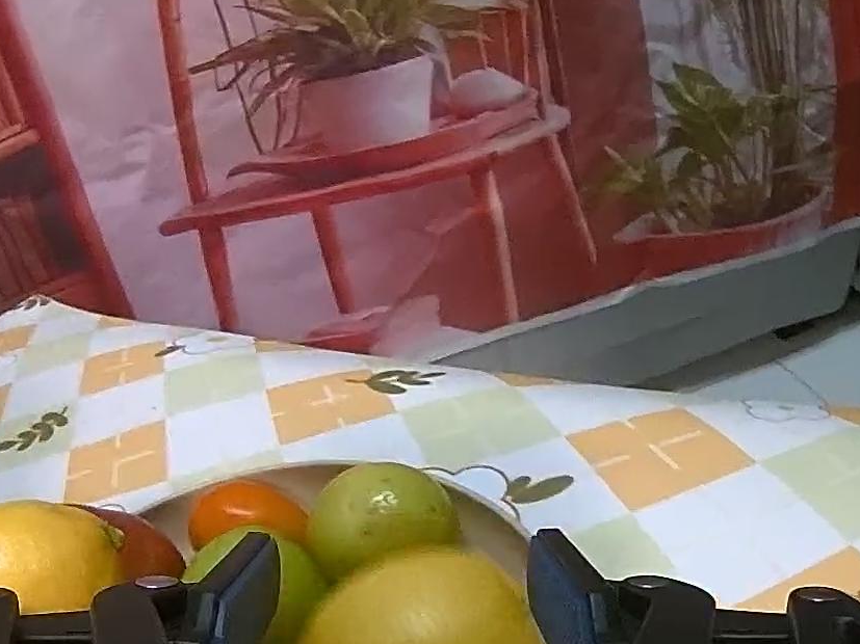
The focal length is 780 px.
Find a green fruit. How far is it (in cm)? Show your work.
Position in the image: (371, 512)
Edges: (307, 535), (447, 492)
Apparent size = √((447 - 307)² + (535 - 492)²) = 146 px
Physical size ≈ 4.5 cm
Depth = focal length × physical size / apparent size = 780 × 4.5 / 146 = 24.0 cm
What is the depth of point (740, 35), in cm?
82.1
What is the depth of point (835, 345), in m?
1.07
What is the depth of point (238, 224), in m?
0.81
